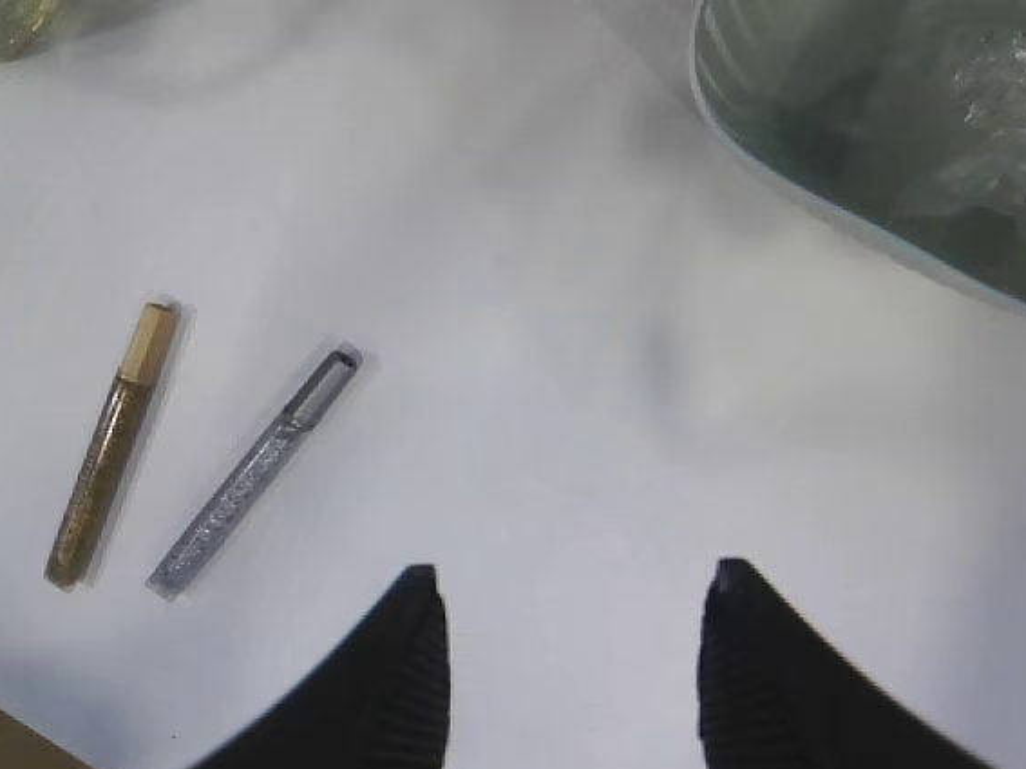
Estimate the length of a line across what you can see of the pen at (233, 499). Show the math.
Physical size ≈ 13.2 cm
Edges: (160, 593), (351, 350)
Size in the image = √((351 − 160)² + (593 − 350)²) = 309 px
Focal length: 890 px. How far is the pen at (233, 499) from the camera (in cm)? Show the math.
Depth = focal length × physical size ÷ size in the image = 890 × 13.2 ÷ 309 = 38.0 cm
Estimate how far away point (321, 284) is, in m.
0.360
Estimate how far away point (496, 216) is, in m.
0.342
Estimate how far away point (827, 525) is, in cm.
31.9
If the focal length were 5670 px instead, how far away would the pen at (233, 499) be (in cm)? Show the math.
Depth = focal length × physical size ÷ size in the image = 5670 × 13.2 ÷ 309 = 242.2 cm
